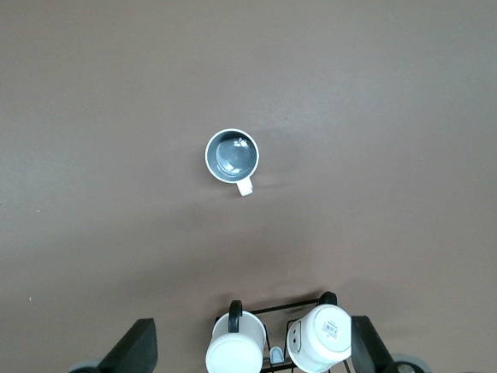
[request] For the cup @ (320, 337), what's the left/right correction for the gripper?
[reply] Best guess: 7.9 centimetres to the right.
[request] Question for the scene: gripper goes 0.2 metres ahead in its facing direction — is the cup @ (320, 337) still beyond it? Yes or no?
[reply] Yes
